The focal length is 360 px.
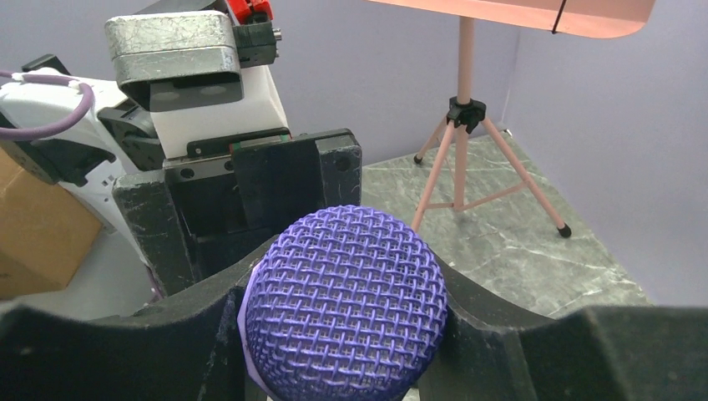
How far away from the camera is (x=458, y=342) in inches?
2.70

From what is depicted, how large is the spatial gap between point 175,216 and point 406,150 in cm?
82.0

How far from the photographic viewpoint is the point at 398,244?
89 millimetres

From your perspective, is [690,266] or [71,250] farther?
[71,250]

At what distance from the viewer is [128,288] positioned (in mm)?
746

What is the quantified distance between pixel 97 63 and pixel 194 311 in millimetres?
745

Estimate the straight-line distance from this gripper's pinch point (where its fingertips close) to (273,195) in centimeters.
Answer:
5.0

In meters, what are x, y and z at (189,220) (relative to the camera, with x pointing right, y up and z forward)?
(-0.080, -0.010, 0.168)

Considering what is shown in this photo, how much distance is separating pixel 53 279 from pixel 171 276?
0.80 metres

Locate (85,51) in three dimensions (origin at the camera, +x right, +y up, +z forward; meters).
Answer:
(-0.468, 0.251, 0.610)

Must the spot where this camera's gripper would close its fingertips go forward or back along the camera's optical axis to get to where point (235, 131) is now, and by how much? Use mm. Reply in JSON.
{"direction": "forward", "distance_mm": 25}

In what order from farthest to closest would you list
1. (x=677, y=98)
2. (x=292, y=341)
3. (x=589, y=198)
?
(x=589, y=198)
(x=677, y=98)
(x=292, y=341)

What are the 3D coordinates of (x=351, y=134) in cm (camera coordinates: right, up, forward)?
(-0.4, 3.2, 18.1)

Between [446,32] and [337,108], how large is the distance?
27.7 cm

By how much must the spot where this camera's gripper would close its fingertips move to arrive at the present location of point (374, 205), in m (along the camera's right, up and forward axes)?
(0.036, 0.003, 0.656)

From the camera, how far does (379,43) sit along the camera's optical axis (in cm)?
73.5

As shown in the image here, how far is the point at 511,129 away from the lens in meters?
0.91

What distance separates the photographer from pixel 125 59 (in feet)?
0.42

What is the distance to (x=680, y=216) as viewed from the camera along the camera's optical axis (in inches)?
19.72

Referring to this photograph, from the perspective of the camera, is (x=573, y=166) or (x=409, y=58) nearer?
(x=573, y=166)

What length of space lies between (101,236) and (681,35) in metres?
1.15

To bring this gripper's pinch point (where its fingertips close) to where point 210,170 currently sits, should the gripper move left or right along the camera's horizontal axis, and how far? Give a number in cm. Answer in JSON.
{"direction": "left", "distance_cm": 6.3}

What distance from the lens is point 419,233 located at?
734mm

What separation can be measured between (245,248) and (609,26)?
34.6 cm

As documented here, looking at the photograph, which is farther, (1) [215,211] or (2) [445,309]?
(1) [215,211]

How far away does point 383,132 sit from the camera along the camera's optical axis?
2.915 feet

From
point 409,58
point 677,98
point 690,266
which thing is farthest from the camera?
point 409,58
